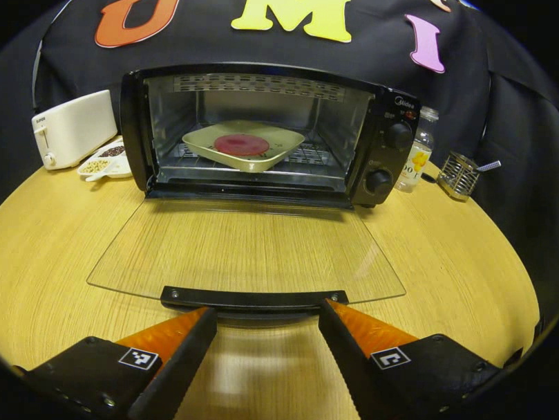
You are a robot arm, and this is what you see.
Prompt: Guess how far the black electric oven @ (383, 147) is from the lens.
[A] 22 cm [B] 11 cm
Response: A

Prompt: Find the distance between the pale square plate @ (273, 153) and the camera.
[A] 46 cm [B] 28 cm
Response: B

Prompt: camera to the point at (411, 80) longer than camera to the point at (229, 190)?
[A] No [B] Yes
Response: B

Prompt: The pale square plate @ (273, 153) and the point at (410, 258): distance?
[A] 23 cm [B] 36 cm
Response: A

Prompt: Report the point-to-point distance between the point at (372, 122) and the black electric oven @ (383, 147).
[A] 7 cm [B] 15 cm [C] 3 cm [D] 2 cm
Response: C

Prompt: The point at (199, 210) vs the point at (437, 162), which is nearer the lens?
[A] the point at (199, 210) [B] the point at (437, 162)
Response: A

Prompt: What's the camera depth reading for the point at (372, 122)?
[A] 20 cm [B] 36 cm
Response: A

